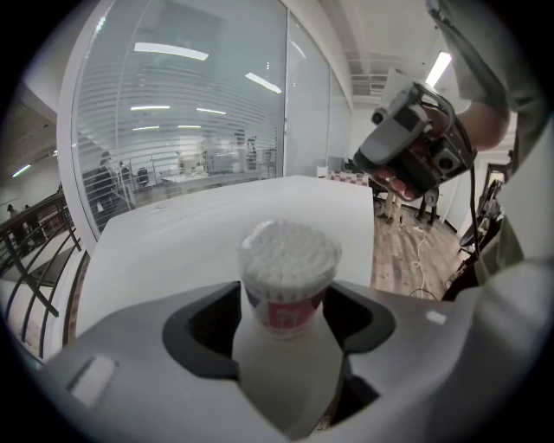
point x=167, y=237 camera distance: 19.0 cm
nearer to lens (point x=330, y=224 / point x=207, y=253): point x=207, y=253
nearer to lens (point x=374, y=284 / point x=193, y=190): point x=193, y=190
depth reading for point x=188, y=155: 43.1 cm
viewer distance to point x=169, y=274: 12.3 cm
